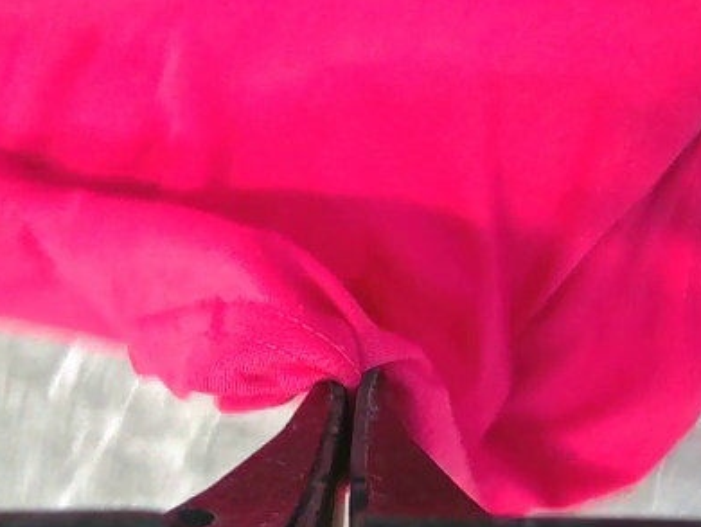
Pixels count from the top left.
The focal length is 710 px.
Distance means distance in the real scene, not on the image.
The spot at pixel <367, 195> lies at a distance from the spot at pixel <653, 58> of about 10 cm.
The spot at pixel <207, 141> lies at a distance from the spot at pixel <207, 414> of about 11 cm.
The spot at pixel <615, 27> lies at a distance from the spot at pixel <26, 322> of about 23 cm.
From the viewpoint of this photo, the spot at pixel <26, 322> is 27 cm away.
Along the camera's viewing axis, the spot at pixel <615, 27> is 21 cm out.
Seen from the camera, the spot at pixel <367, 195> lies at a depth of 24 cm.
